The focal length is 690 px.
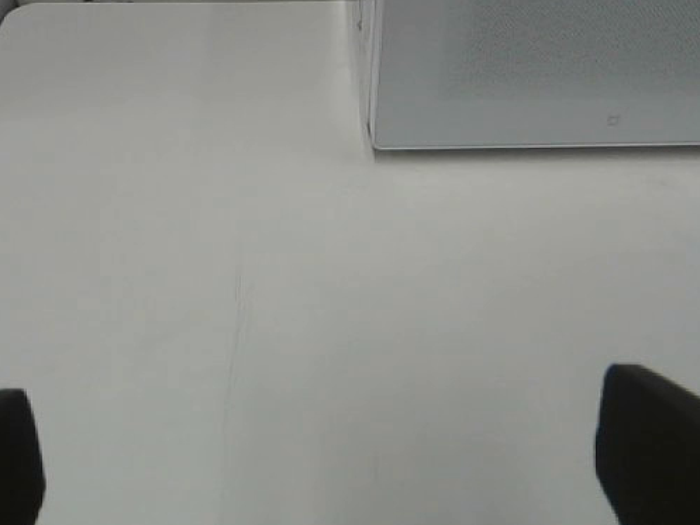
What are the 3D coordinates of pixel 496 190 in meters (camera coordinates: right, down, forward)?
(0.109, -0.054, 0.525)

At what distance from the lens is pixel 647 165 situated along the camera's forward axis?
0.54 m

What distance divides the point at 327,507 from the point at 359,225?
20.6 cm

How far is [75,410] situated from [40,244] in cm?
14.2

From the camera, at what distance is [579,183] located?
0.53 meters

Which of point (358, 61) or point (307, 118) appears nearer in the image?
point (307, 118)

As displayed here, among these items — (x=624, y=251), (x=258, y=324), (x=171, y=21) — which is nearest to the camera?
(x=258, y=324)

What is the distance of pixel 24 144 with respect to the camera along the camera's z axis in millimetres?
552

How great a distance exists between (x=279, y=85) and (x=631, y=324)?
349mm

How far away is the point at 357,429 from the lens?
39.5cm

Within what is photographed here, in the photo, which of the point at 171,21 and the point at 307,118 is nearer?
the point at 307,118

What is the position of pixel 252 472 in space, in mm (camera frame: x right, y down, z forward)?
(-53, 114, 377)

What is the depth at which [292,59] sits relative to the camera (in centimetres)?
63.5

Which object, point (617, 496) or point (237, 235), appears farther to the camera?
point (237, 235)

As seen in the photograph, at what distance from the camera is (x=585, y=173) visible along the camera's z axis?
1.763ft

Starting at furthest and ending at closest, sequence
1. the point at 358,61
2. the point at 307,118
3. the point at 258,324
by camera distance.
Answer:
the point at 358,61, the point at 307,118, the point at 258,324

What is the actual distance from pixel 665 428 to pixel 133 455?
1.094 ft

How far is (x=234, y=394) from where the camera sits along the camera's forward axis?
0.41 meters

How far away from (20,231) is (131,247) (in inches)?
3.27

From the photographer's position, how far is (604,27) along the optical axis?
1.540 feet

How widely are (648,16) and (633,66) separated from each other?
0.04 m

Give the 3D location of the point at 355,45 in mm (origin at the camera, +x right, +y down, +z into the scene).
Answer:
(5, -203, 651)

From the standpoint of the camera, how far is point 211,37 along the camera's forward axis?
658mm
